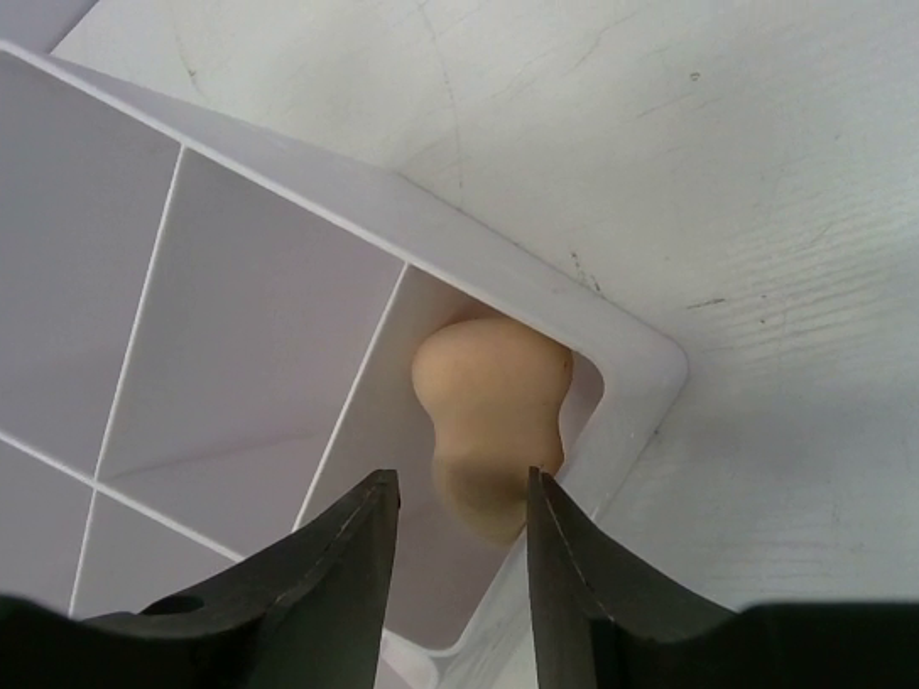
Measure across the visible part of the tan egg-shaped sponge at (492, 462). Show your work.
Physical size: about 5.5 cm
Edge pixels: (492, 316), (492, 542)
Apparent size = 542 - 316 = 226 px
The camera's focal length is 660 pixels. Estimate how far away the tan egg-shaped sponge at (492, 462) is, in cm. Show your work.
Depth = focal length * physical size / apparent size = 660 * 5.5 / 226 = 16.1 cm
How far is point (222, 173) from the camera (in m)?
0.151
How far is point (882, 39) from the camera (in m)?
0.165
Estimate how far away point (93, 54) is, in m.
0.345
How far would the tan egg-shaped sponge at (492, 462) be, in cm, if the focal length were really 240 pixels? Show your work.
Depth = focal length * physical size / apparent size = 240 * 5.5 / 226 = 5.8 cm
